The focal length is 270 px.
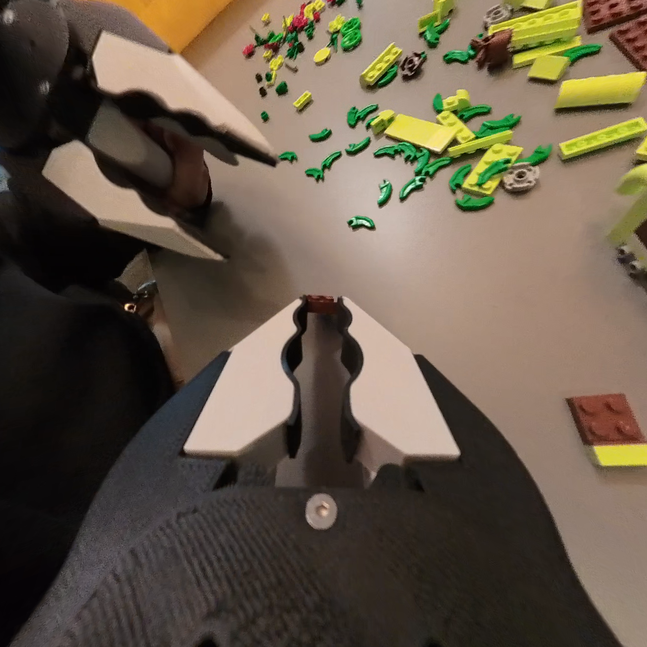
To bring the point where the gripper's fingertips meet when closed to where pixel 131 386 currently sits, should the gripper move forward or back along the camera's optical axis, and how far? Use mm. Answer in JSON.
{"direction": "forward", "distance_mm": 41}

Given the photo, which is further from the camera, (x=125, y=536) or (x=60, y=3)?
(x=60, y=3)

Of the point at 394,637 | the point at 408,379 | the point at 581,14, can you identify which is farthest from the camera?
the point at 581,14

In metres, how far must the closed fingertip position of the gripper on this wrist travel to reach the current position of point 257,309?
0.06

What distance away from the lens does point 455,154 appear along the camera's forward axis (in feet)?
0.54

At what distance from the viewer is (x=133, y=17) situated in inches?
4.89

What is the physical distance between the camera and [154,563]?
4.3 cm

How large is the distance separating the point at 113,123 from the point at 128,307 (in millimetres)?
173

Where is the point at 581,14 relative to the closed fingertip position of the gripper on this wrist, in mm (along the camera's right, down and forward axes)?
(154, -170, 9)

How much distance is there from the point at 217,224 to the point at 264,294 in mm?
95

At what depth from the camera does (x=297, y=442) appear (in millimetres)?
76

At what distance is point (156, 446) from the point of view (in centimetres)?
6.4

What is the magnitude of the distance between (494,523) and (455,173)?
0.17 metres

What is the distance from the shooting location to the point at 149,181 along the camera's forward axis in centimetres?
17.7

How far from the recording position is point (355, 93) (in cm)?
22.1

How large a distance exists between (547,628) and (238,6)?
578 mm

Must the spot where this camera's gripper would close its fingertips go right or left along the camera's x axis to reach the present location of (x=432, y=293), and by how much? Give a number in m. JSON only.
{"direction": "right", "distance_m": 0.059}

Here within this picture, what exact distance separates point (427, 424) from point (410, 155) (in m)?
0.18

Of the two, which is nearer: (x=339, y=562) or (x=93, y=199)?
(x=339, y=562)

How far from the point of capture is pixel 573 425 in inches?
4.32

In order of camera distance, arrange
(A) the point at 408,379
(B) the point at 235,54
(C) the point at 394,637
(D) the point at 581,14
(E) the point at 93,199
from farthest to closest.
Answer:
(B) the point at 235,54 > (D) the point at 581,14 > (E) the point at 93,199 > (A) the point at 408,379 > (C) the point at 394,637

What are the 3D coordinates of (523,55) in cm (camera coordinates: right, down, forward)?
(12.4, -16.6, 16.8)

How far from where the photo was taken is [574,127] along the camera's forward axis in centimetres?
14.6

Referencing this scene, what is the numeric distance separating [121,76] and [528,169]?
206mm

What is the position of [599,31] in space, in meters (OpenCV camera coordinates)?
(0.160, -0.169, 0.157)

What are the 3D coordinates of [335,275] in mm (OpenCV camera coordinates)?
(8, -31, 175)

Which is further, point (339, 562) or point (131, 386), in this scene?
point (131, 386)
